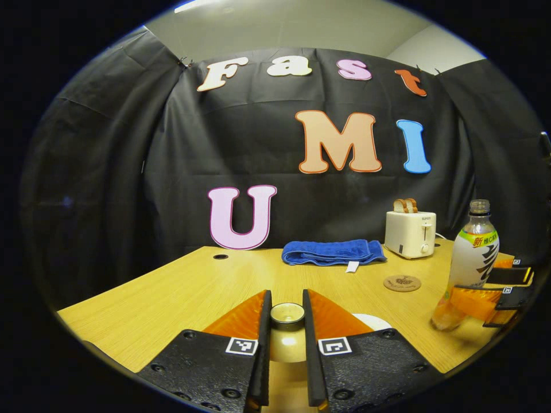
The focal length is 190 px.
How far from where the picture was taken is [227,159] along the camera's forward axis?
2.611ft

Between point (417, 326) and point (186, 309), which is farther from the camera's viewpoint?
point (186, 309)

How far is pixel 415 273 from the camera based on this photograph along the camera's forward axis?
1.147 ft

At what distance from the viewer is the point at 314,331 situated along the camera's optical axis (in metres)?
0.08

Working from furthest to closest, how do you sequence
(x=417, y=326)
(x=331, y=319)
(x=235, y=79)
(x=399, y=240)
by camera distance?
1. (x=235, y=79)
2. (x=399, y=240)
3. (x=417, y=326)
4. (x=331, y=319)

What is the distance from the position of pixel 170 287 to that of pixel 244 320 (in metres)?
0.35

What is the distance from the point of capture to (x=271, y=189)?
0.77 meters

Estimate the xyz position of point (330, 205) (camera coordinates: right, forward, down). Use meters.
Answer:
(0.227, 0.731, -0.007)

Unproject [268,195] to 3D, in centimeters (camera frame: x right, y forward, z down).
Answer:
(-2.8, 76.6, -5.0)

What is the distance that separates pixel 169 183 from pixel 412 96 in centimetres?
136.9

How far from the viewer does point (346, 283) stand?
0.37 metres

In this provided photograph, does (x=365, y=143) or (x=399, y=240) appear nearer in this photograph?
(x=399, y=240)

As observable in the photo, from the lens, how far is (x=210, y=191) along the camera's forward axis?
80.5 centimetres

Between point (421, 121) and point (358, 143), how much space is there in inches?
17.62

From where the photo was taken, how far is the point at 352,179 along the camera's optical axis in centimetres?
70.0

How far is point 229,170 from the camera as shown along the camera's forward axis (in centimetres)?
80.1

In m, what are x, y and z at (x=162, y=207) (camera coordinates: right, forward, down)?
(-0.516, 0.722, 0.005)

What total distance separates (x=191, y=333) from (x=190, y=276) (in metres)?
0.42

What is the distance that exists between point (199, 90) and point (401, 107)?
3.595ft

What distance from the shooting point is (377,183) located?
27.11 inches

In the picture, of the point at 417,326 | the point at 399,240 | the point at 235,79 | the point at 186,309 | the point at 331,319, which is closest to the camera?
the point at 331,319

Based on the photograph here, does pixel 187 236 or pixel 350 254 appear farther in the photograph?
pixel 187 236

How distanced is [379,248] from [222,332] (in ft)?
2.13
